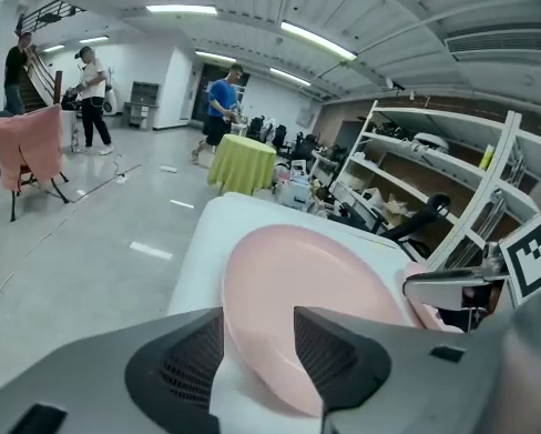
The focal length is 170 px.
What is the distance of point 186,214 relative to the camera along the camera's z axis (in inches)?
58.81

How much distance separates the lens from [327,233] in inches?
15.49

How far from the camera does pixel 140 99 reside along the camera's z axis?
329.1cm

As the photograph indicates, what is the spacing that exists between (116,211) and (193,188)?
95.3 centimetres

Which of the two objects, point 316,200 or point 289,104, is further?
point 289,104

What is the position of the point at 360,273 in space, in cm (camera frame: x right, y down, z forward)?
(14.8, 9.1, 24.9)

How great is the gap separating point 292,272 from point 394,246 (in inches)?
18.42

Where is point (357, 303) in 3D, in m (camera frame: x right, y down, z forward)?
(0.130, 0.127, 0.217)

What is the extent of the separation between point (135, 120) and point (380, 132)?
570.9 cm

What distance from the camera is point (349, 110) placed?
13.126 ft

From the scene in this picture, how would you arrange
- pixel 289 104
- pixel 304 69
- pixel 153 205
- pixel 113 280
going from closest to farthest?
pixel 113 280 < pixel 153 205 < pixel 304 69 < pixel 289 104

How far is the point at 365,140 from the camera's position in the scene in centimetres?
245.9

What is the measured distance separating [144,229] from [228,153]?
1.030 metres

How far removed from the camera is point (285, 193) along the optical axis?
223.5cm

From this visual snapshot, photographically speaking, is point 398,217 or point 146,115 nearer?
point 398,217

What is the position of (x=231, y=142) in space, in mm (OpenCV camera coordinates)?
(-376, -728, 1532)

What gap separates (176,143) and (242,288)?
4236 millimetres

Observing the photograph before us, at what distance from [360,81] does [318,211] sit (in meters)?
3.719

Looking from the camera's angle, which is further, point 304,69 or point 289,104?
point 289,104

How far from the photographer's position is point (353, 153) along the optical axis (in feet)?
8.192

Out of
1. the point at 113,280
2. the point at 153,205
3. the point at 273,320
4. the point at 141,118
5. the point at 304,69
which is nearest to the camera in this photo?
the point at 273,320

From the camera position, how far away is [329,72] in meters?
3.553

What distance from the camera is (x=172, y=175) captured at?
6.673 ft
